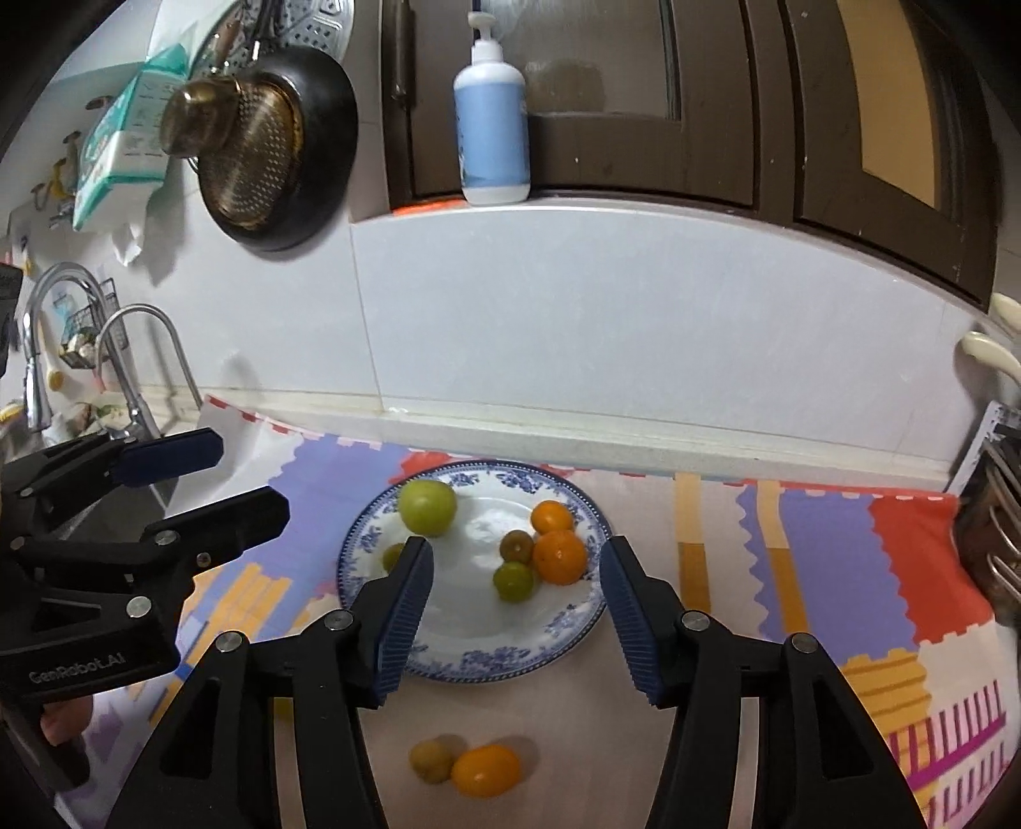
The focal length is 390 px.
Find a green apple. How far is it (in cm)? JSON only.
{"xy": [427, 507], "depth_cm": 30.0}
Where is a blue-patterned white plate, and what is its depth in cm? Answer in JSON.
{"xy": [485, 670], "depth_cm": 21.4}
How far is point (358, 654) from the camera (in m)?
0.068
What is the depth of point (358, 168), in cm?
28.3
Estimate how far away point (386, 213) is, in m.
0.326
